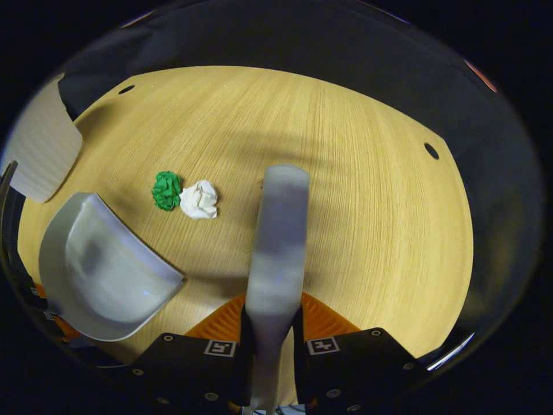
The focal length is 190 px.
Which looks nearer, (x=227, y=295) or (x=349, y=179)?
(x=227, y=295)

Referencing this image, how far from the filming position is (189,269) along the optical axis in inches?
6.43

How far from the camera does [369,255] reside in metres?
0.194

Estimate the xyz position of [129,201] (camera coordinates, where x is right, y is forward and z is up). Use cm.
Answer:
(-18.5, 18.0, 1.0)

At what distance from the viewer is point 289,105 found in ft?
0.916

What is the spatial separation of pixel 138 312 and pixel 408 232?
1.214 ft

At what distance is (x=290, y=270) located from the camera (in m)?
0.109

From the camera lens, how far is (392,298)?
175 millimetres

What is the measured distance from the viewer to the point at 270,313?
0.325 ft

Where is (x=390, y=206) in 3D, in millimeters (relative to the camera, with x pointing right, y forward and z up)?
(163, 227, 2)

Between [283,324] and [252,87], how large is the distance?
1.351ft

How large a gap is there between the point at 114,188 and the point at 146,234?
10.2cm

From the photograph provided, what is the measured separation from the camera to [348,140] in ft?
0.866

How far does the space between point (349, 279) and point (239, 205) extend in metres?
0.155

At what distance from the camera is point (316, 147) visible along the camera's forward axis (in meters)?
0.246

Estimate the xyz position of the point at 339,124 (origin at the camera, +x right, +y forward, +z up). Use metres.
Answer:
(0.111, 0.277, 0.163)

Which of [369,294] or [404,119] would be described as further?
[404,119]

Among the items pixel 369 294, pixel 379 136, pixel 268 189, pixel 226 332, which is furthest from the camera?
pixel 379 136

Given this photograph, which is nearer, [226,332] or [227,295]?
[226,332]

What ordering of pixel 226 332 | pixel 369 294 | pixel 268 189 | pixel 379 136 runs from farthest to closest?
1. pixel 379 136
2. pixel 369 294
3. pixel 268 189
4. pixel 226 332

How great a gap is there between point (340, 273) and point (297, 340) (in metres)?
0.125

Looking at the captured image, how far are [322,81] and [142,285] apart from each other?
559mm

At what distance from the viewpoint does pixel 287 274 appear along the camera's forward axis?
0.108m
